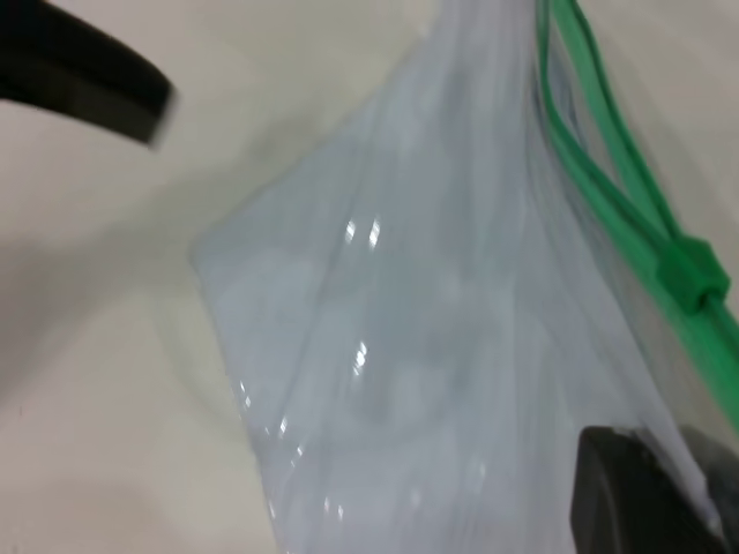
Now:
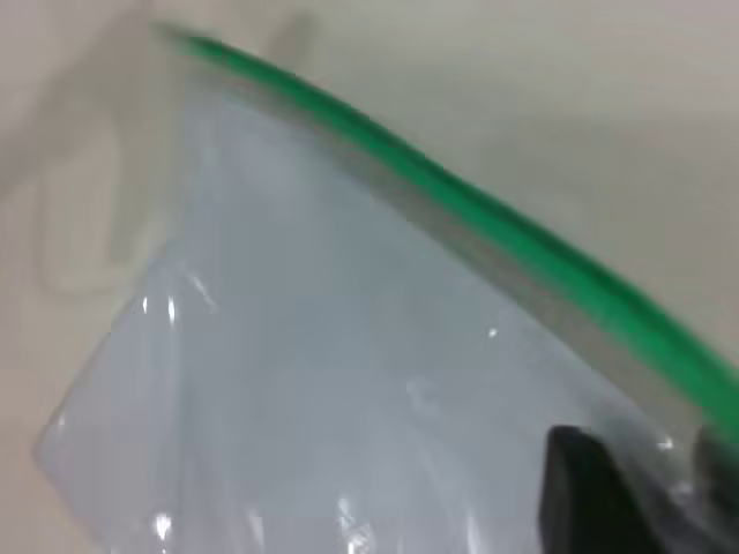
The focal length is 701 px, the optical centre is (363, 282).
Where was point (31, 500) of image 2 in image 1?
out of view
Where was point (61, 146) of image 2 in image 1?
[203, 177]
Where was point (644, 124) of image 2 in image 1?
out of view
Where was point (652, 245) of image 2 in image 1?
out of view
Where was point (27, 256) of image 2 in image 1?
[153, 293]
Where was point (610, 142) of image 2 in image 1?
out of view
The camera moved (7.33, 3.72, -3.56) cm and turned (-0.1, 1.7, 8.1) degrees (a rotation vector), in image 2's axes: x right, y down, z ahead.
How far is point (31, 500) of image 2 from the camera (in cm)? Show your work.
In image 1: out of view, so can't triangulate
Estimated depth ≈ 35.3 cm
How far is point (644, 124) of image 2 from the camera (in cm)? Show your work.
In image 1: out of view, so can't triangulate
Estimated depth ≈ 24.7 cm
